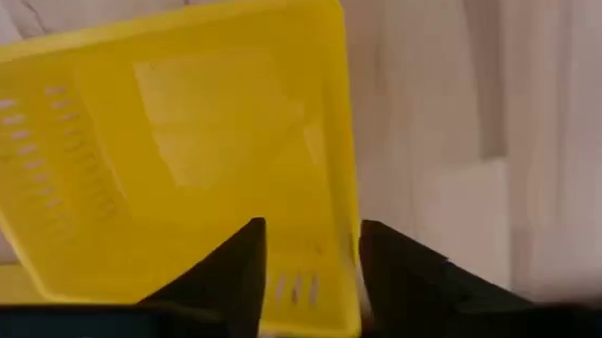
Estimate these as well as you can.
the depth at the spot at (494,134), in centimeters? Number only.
18
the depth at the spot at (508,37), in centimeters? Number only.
16
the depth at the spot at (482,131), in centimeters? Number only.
18
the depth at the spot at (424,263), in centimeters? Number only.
7
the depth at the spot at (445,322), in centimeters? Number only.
6
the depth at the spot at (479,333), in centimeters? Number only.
5
